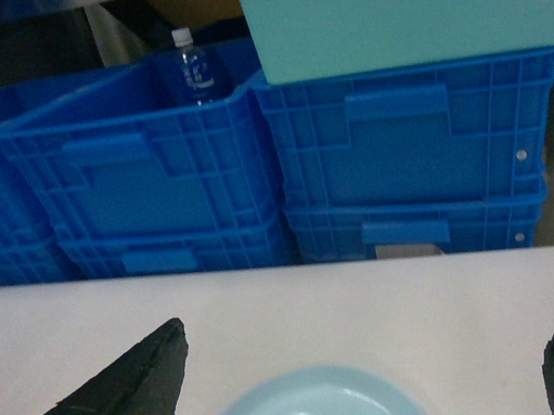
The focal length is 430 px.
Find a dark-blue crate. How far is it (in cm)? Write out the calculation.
Position in the image: (121, 161)
Endpoints: (24, 175), (266, 128)
Size in pixels = sqrt((266 - 24)**2 + (175 - 128)**2) = 247 px
Real size ~ 31.0 cm
Distance = focal length * real size / size in pixels = 430 * 31.0 / 247 = 54.0 cm
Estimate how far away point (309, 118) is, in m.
0.475
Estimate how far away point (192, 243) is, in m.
0.553
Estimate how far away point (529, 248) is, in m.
0.493
